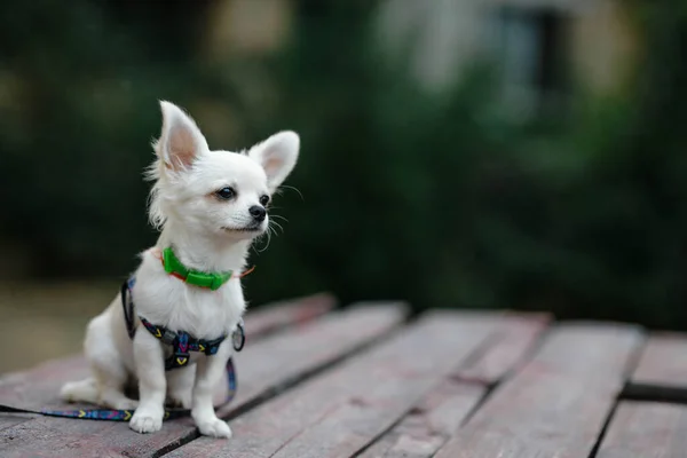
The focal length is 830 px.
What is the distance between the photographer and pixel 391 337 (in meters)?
3.85

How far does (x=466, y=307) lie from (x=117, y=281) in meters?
2.78

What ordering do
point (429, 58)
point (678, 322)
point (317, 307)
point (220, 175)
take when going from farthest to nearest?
point (429, 58) > point (678, 322) > point (317, 307) > point (220, 175)

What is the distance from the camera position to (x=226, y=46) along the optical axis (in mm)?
7219

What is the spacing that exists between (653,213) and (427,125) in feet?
5.82

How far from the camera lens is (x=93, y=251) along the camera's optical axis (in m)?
6.52

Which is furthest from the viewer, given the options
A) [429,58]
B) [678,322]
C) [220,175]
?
[429,58]

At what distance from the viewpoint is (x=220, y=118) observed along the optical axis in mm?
6344

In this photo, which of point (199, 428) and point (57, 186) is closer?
point (199, 428)

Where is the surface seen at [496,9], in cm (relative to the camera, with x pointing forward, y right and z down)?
(953, 176, -252)

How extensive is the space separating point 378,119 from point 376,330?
8.22 ft

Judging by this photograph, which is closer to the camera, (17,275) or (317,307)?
(317,307)

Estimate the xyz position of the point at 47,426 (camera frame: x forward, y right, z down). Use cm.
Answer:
(214, -76, 51)

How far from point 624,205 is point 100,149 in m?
3.98

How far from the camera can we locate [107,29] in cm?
676

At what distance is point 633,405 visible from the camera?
2.76 m

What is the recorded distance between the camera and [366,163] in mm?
5965

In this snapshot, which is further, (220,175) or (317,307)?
(317,307)

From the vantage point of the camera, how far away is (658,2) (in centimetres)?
654

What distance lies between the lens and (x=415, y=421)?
97.9 inches

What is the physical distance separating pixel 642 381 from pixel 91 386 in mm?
1900

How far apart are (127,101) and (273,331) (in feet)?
10.9

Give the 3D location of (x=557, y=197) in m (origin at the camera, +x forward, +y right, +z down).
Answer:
(6.41, 1.65, -0.24)
